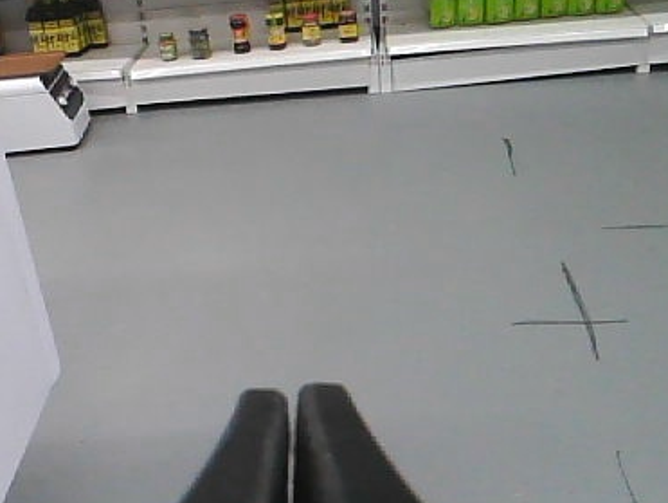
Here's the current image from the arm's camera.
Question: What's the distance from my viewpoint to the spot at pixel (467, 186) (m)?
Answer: Estimated at 2.484 m.

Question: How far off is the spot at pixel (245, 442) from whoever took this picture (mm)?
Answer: Close to 103 mm.

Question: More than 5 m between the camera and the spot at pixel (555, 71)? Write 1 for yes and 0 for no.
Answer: 0

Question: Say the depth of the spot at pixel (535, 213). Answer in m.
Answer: The camera is 2.300 m from the spot at pixel (535, 213).

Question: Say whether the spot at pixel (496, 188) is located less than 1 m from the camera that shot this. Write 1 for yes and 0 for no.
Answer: 0

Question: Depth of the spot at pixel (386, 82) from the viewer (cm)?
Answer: Roughly 327.9 cm from the viewpoint.

